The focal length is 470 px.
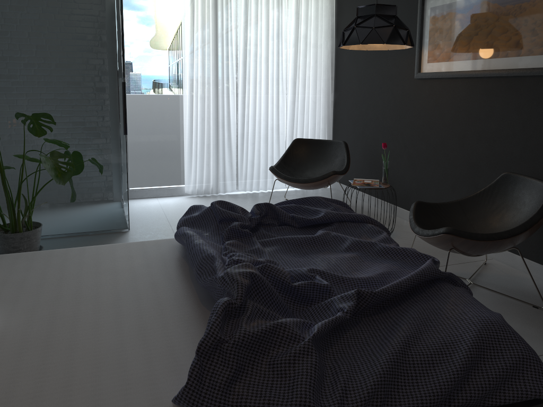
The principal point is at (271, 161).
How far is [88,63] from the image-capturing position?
374 centimetres

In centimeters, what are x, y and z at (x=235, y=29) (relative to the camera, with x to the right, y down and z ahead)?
(-40, -148, 522)

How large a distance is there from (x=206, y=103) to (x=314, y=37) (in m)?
1.52

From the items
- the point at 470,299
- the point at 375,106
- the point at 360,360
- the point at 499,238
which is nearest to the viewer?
the point at 360,360

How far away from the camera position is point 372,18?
3.60 m

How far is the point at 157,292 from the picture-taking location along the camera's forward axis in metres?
1.83

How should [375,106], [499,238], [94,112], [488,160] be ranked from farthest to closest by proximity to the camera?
[375,106]
[94,112]
[488,160]
[499,238]

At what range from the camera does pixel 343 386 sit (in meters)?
1.23

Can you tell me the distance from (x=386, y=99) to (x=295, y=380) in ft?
12.7

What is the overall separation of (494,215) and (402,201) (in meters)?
1.41

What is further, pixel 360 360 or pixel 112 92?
pixel 112 92

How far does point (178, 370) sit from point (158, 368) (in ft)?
0.20

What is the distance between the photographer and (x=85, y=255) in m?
2.22

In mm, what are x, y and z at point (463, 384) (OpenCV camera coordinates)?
(545, 631, 1327)

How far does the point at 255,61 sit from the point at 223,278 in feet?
13.8

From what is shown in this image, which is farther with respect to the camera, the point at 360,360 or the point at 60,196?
the point at 60,196

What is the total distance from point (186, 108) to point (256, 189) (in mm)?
1260

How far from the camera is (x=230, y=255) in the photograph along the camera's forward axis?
181 cm

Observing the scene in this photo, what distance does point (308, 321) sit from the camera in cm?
138

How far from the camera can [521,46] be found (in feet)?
10.4

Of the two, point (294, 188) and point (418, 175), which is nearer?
point (418, 175)

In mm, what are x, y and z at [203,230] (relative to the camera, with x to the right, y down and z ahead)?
(-327, 332, 2265)

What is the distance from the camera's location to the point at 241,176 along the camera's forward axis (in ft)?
18.0
